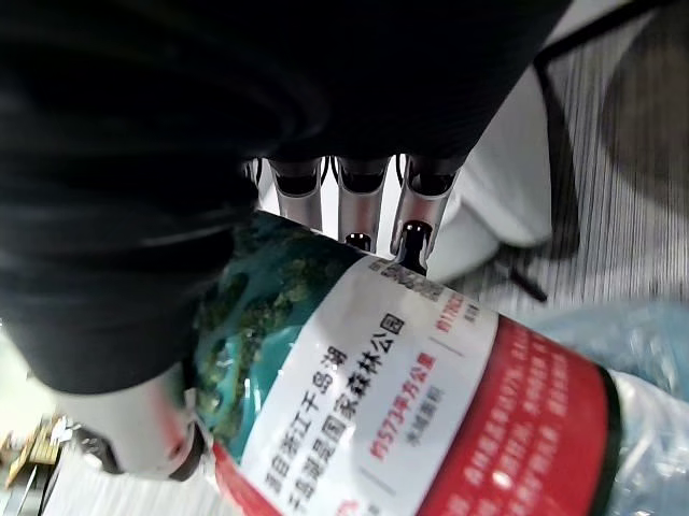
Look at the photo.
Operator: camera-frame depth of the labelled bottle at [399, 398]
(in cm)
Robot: Around 7.0 cm
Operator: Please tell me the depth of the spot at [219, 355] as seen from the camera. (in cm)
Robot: Around 8.0 cm
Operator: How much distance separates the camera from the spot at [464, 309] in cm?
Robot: Around 8.3 cm
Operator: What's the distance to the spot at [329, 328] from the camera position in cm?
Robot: Around 7.7 cm
